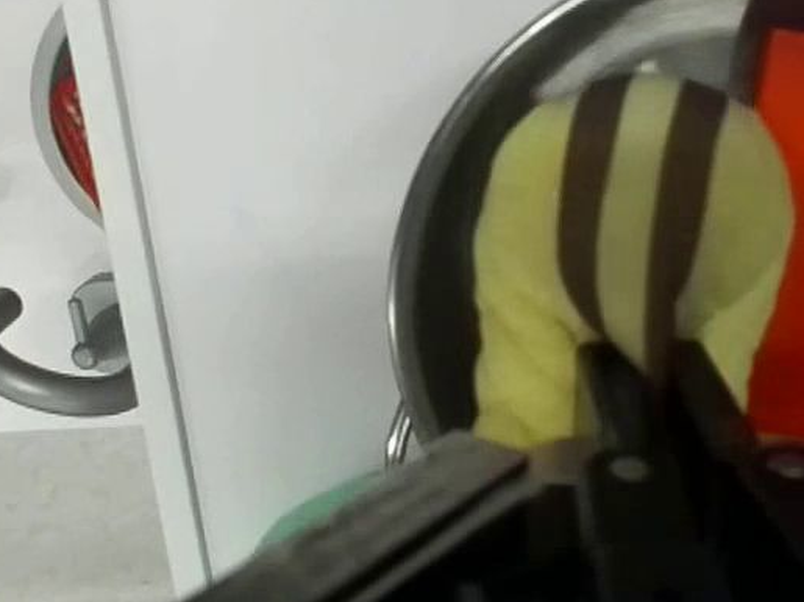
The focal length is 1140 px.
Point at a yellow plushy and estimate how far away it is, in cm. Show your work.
Pixel: (637, 205)
Endpoints: (473, 262), (784, 260)
Span in pixels = √((784 - 473)² + (262 - 260)²) = 311 px
Real span ≈ 4.7 cm
Distance = focal length · real span / span in pixels = 1140 · 4.7 / 311 = 17.2 cm
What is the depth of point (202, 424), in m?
0.271
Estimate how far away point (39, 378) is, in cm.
51.4
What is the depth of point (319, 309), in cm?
26.2
